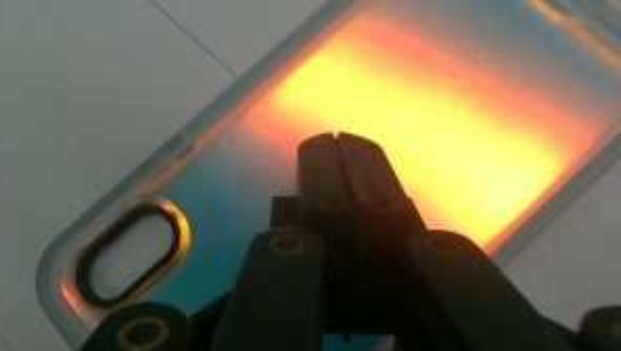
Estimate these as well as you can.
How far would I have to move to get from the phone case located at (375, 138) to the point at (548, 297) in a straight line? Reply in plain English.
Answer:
Measured in 3D, the distance from the phone case located at (375, 138) to the point at (548, 297) is 0.06 meters.
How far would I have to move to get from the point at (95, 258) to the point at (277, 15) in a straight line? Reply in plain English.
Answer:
Measured in 3D, the distance from the point at (95, 258) to the point at (277, 15) is 0.08 meters.
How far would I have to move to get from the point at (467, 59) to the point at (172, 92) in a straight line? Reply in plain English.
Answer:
Measured in 3D, the distance from the point at (467, 59) to the point at (172, 92) is 0.08 meters.
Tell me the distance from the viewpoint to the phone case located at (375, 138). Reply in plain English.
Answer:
The distance between the lens and the phone case located at (375, 138) is 0.12 meters.
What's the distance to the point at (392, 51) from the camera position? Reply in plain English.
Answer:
The z-distance from the camera to the point at (392, 51) is 0.12 meters.
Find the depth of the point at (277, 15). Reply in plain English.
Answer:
The point at (277, 15) has a depth from the camera of 0.13 meters.
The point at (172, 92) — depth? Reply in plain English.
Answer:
The photo places the point at (172, 92) at a depth of 0.12 meters.
